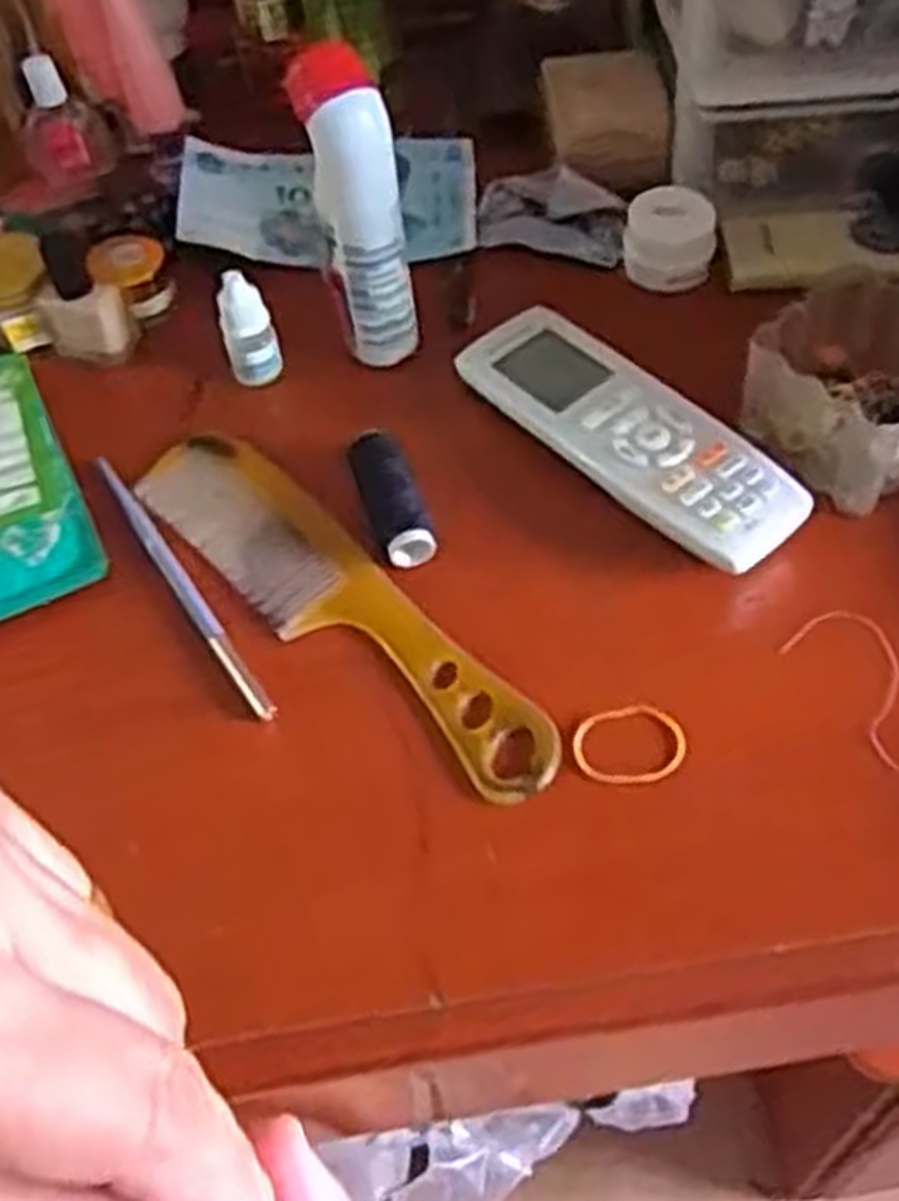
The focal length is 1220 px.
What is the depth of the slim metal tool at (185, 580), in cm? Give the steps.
Edge pixels: (98, 459), (269, 720)
Real span parallel to the image plane ≈ 11.8 cm
Apparent span = √((269 − 98)² + (720 − 459)²) = 312 px
Distance from the camera = focal length × real span / apparent span = 1220 × 11.8 / 312 = 46.1 cm
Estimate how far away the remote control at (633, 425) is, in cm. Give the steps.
Edge pixels: (488, 331), (783, 544)
Real span parallel to the image plane ≈ 14.6 cm
Apparent span = √((783 − 488)² + (544 − 331)²) = 364 px
Distance from the camera = focal length × real span / apparent span = 1220 × 14.6 / 364 = 48.9 cm
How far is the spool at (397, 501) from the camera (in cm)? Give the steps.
Edge pixels: (365, 432), (417, 567)
Real span parallel to the image plane ≈ 5.6 cm
Apparent span = √((417 − 365)² + (567 − 432)²) = 145 px
Distance from the camera = focal length × real span / apparent span = 1220 × 5.6 / 145 = 47.1 cm
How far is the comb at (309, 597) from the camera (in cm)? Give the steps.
Edge pixels: (169, 449), (537, 793)
Real span parallel to the image plane ≈ 18.8 cm
Apparent span = √((537 − 169)² + (793 − 449)²) = 504 px
Distance from the camera = focal length × real span / apparent span = 1220 × 18.8 / 504 = 45.5 cm
